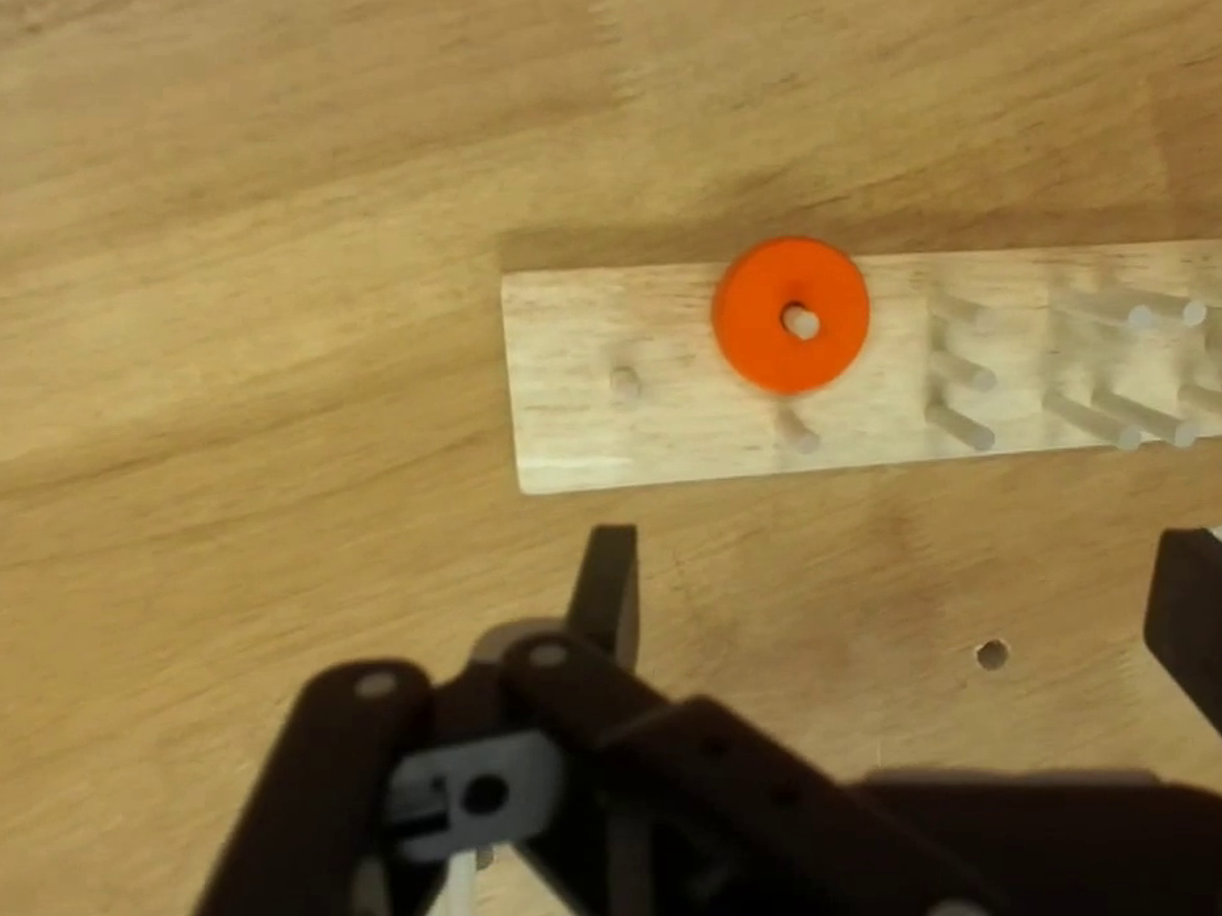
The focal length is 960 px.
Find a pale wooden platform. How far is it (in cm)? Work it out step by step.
Pixel: (595, 320)
Endpoints: (906, 254), (917, 459)
Size in pixels = √((917 − 906)² + (459 − 254)²) = 205 px
True size ≈ 5.3 cm
Depth = focal length × true size / size in pixels = 960 × 5.3 / 205 = 24.8 cm
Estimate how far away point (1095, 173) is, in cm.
25.6
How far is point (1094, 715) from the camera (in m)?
0.30
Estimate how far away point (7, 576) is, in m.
0.23
